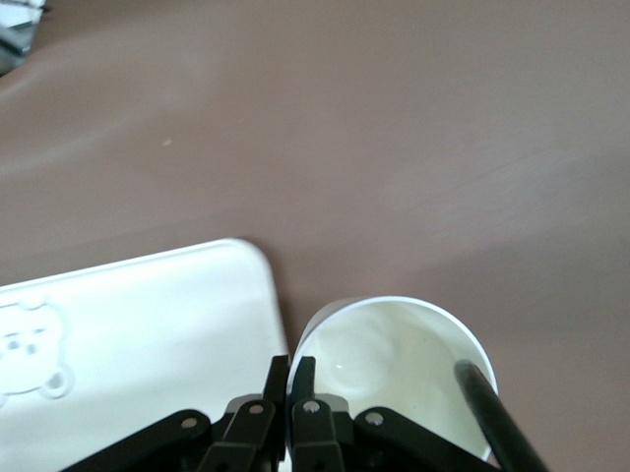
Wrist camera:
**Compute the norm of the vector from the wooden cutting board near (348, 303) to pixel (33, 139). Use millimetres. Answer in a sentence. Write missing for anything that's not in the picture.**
missing

**Point to the tray, then give the depth in millimetres. Write missing for anything that's not in the picture.**
(148, 334), 313 mm

**how far apart pixel (352, 145) and pixel (237, 457)
Use millimetres. Answer in a sentence.**
My estimate is 248 mm.

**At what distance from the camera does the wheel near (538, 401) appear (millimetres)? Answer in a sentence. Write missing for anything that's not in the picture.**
missing

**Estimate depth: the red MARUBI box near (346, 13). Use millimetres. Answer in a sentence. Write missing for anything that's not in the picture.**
missing

**Depth to pixel (411, 315), please. Use millimetres. Answer in a sentence.**
It's about 194 mm away.

